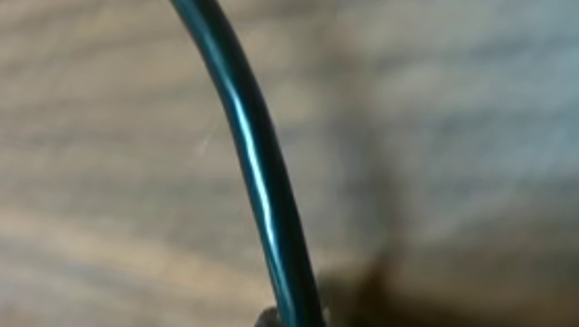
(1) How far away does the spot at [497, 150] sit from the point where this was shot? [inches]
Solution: 3.1 inches
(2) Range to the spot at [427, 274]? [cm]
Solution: 9.0 centimetres
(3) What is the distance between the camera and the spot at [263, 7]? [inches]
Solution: 3.7 inches
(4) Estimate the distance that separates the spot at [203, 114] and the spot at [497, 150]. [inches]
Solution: 1.9 inches
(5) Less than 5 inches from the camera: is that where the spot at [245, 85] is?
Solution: Yes
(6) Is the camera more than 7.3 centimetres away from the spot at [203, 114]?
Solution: Yes
